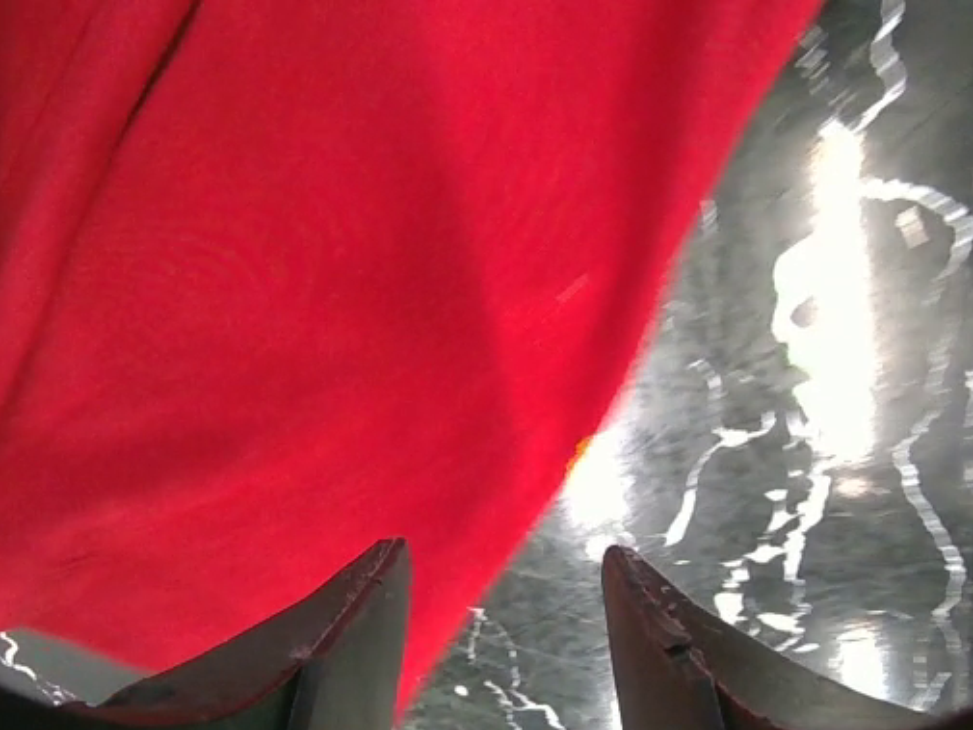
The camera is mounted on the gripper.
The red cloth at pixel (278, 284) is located 0.101 meters from the end effector's fingertips.
